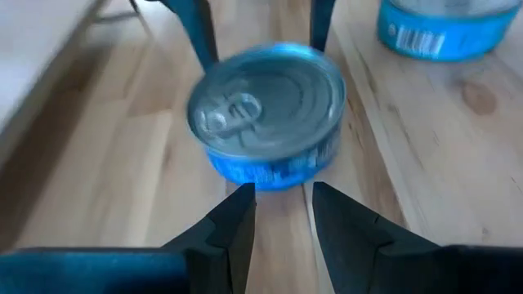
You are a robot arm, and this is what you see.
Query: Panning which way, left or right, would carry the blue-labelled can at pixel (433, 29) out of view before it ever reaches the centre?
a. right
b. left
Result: b.
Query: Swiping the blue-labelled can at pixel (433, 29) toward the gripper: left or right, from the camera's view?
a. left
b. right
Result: a.
